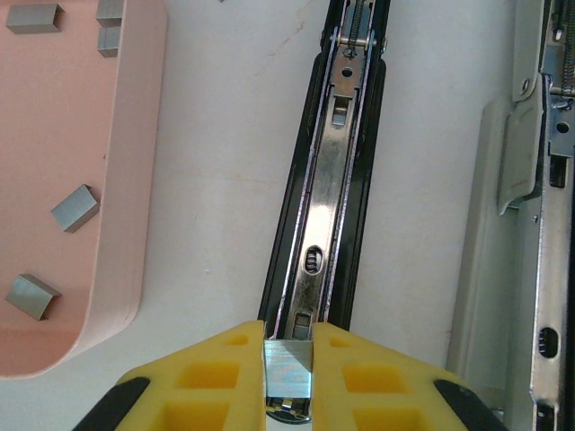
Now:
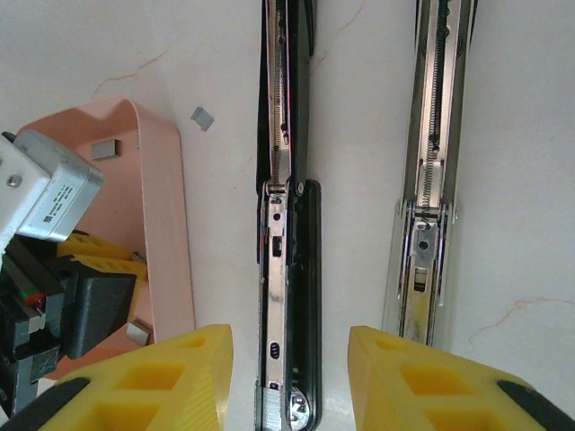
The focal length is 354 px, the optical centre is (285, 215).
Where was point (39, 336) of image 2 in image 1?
out of view
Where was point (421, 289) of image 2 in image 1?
[560, 185]
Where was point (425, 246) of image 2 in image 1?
[565, 129]
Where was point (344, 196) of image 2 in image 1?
[414, 92]
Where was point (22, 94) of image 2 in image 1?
out of view
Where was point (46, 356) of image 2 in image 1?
out of view
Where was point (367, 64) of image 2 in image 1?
out of view
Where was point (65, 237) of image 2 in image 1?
out of view
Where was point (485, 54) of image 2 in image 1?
out of view
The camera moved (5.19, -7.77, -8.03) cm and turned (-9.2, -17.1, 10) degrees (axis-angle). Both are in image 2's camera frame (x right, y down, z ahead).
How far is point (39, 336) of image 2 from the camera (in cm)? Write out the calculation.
Same point in image 1: out of view, so can't triangulate
Estimated depth ~ 16.9 cm
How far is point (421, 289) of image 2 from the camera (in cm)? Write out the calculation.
Same point in image 1: (560, 185)
Lens distortion: small
Without the rotation = (560, 185) rotated by (9.2, 17.1, -10) degrees = (790, 22)
Shift in x = 790 - 421 = 369 px
Pixels from centre = 790 - 285 = 505 px
Depth = (focal length * move right - pixels from centre * move ahead) / shift = (354 * 5.19 - 505 * (-8.03)) / 369 = (1837.26 - (-4055.15)) / 369 = 5892.41 / 369 = 16.0 cm
